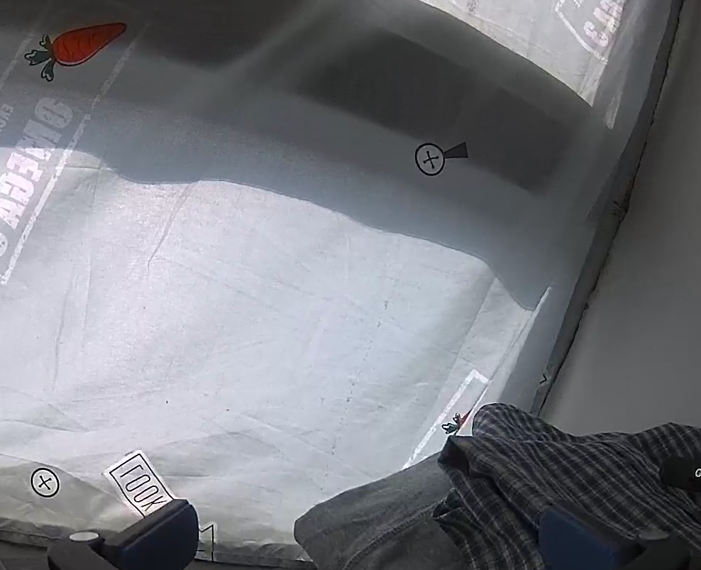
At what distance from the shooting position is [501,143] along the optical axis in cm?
44.8

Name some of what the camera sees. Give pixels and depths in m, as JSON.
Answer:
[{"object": "folded grey garment", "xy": [390, 544], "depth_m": 0.265}, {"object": "white curtain", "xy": [200, 288], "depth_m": 0.406}]

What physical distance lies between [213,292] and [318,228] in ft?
0.32

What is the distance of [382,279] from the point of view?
0.46 meters

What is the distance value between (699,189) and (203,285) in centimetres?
47.0

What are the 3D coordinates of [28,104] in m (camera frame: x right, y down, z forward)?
(-0.225, -0.138, 0.312)

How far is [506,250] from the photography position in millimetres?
481

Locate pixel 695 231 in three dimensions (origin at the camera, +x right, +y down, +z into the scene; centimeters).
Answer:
(33.2, -6.6, 43.7)

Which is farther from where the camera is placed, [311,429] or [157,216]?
[311,429]

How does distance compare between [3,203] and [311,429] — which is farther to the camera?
[311,429]

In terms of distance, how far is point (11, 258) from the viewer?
13.39 inches

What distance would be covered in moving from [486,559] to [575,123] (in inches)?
16.03

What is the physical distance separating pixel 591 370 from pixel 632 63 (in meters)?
0.33

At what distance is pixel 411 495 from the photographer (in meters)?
0.30

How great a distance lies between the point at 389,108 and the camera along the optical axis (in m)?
0.41

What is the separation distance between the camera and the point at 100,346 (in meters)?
0.39

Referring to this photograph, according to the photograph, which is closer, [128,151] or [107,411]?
[128,151]

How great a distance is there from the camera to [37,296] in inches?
14.06
